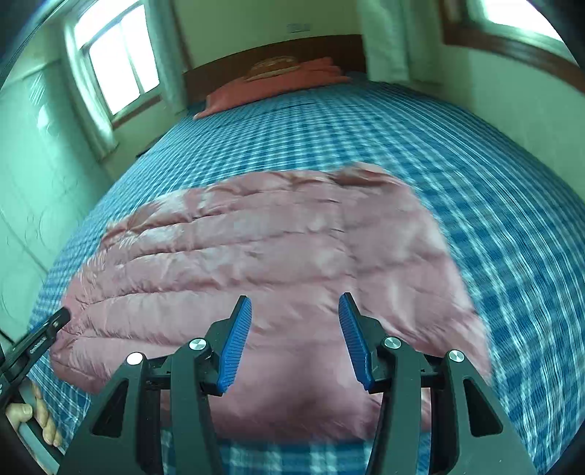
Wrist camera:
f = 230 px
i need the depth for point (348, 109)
58.7 cm.

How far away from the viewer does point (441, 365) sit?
6.1 cm.

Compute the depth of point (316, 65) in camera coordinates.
110.3 cm.

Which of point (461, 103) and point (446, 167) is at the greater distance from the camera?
Point (461, 103).

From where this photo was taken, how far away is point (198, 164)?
51.7 cm.

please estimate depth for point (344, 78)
105.8 cm.

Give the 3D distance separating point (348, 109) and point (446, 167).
42.1 cm.

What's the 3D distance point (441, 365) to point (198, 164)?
60.5 cm.

